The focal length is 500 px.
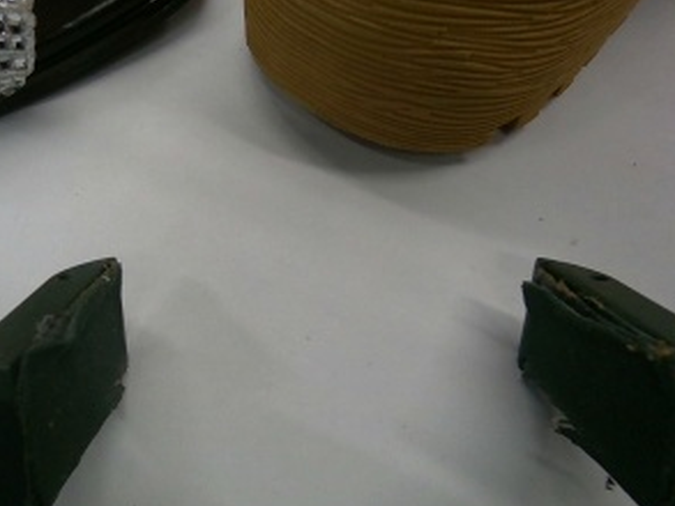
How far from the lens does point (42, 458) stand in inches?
2.36

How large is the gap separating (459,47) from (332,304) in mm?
58

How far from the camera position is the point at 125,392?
95 mm

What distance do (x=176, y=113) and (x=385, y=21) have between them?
0.207ft

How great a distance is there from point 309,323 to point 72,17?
0.106 m

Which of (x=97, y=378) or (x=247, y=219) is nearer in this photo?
(x=97, y=378)

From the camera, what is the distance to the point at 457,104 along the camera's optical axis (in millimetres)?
113

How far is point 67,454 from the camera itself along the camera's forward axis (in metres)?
0.067

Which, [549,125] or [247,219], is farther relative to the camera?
[549,125]

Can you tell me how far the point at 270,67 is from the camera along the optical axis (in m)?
0.126

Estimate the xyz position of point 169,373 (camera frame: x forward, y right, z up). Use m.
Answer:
(0.099, -0.034, -0.025)

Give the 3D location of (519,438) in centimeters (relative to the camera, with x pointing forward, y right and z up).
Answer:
(10.0, 3.5, -3.6)

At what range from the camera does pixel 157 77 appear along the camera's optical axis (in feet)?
0.456

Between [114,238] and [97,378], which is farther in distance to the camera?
[114,238]

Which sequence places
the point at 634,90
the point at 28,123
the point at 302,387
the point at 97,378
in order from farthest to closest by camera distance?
the point at 634,90
the point at 28,123
the point at 302,387
the point at 97,378

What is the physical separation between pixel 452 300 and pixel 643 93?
91mm

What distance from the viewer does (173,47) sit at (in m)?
0.145

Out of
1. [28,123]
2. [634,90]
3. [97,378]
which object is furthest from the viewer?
[634,90]

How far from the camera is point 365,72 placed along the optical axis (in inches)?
4.31

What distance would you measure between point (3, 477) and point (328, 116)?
0.099 m

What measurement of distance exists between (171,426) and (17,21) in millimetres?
102

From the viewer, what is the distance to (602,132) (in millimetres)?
143

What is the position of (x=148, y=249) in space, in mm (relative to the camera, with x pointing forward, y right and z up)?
(112, -44, 1)
